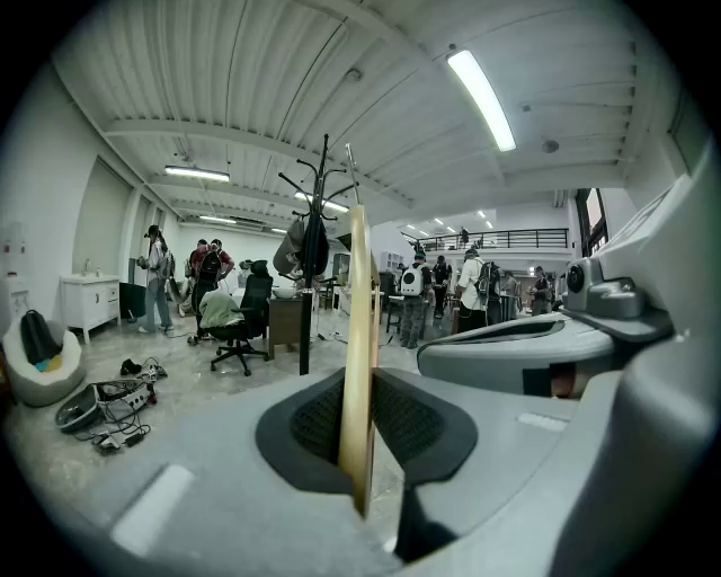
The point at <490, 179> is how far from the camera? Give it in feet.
7.1

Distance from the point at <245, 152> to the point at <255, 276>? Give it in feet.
7.0

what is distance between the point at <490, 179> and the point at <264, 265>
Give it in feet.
12.1

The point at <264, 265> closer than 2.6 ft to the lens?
No.

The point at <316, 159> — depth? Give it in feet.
7.3

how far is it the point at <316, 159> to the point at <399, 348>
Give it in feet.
11.1

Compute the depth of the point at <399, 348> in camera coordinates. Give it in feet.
9.2

